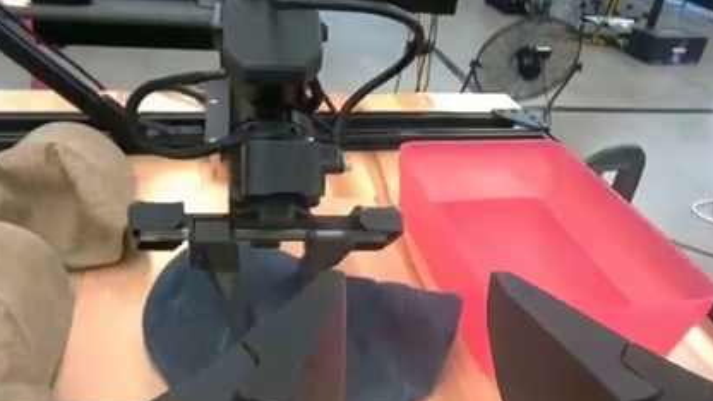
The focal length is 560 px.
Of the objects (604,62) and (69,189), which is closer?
(69,189)

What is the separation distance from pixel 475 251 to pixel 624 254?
132mm

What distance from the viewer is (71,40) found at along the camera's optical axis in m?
0.874

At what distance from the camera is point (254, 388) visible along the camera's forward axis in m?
0.062

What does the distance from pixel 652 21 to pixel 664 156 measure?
2146mm

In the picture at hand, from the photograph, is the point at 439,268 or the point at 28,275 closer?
the point at 28,275

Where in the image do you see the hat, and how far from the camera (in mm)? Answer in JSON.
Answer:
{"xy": [374, 338], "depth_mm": 400}

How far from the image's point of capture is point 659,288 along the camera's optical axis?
0.450 metres

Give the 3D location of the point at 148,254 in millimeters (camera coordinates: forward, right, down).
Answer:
(480, -178, 46)

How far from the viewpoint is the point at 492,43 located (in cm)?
280.5

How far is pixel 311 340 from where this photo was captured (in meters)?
0.073

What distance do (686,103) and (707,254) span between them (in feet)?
5.833

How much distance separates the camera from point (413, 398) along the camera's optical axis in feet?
1.241

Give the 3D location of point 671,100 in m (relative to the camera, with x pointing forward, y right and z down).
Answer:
(3.513, 2.033, -0.648)

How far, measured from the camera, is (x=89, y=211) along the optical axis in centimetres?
46.9

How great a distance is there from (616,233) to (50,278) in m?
0.473

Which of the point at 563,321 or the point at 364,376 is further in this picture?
the point at 364,376

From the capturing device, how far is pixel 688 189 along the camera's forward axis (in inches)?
99.77
